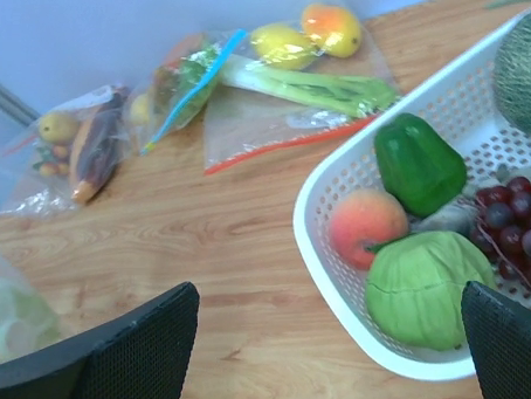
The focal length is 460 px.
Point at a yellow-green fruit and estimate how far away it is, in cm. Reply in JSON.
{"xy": [285, 48], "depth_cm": 63.6}
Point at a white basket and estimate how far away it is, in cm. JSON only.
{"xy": [454, 100], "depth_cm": 44.3}
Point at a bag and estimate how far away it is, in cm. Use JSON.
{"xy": [54, 167], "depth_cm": 77.3}
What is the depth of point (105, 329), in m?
0.10
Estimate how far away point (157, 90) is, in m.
0.67
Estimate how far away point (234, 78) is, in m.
0.66
